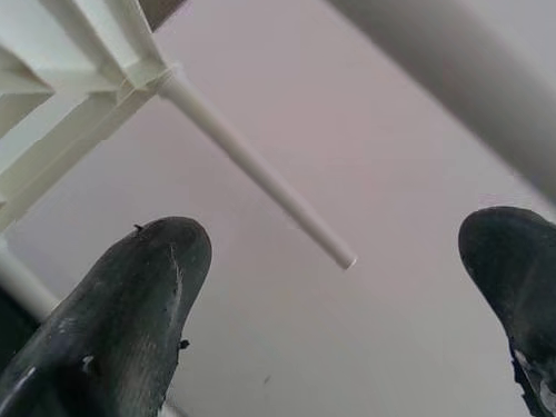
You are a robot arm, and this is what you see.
1. what depth is point (184, 306) at
Measure in centimeters.
8.5 centimetres
2. what depth is point (543, 251) at
Measure in centimeters.
7.5 centimetres
3. what depth is point (547, 370) at
Measure in centimeters.
7.1 centimetres
4. what depth is point (466, 266) at
Measure in centimeters.
9.6 centimetres
5. what depth is point (530, 246) at
Measure in centimeters.
7.8 centimetres
6. what depth is point (527, 240) at
Measure in centimeters.
7.9 centimetres
7. Give the depth of point (123, 287) relative to the camera. Measure in centimeters.
7.0 centimetres
8. How far does point (466, 266) sit from point (543, 251)? Measure in centimeters.
2.2 centimetres
